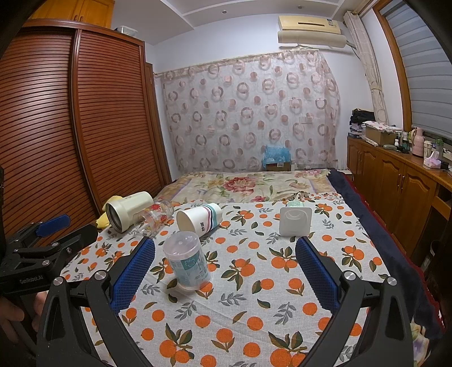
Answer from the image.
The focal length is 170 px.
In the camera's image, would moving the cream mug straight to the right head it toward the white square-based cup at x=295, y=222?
yes
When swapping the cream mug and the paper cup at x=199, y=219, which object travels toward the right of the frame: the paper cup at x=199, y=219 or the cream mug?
the cream mug
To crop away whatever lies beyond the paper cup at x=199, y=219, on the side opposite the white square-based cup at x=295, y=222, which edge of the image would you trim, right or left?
left
